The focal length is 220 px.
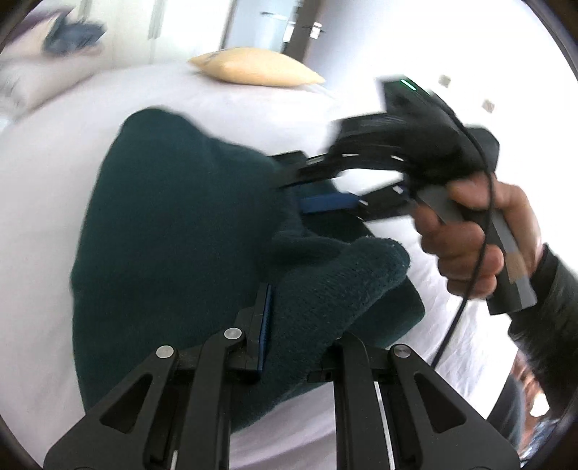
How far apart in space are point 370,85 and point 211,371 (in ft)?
7.221

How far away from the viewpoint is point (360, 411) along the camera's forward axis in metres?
0.046

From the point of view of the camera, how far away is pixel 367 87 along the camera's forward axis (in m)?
1.595

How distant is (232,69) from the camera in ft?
1.927

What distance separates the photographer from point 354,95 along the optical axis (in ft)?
5.699

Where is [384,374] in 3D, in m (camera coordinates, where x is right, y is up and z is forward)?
(0.037, -0.052, 0.067)

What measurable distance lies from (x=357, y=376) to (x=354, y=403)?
0.012 meters

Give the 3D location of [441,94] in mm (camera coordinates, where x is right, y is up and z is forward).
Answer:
(1150, 1046, 1085)

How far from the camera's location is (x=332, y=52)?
1720 millimetres

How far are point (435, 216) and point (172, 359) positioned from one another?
0.178 m

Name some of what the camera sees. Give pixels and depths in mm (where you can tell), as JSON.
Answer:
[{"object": "dark green knitted garment", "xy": [173, 231]}, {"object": "yellow pillow", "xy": [257, 68], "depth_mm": 597}, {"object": "white bed", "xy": [43, 173]}]

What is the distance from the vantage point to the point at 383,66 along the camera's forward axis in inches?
54.30

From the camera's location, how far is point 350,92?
1.760 m

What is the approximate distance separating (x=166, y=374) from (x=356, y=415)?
0.061 m

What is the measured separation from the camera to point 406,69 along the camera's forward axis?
1230 millimetres
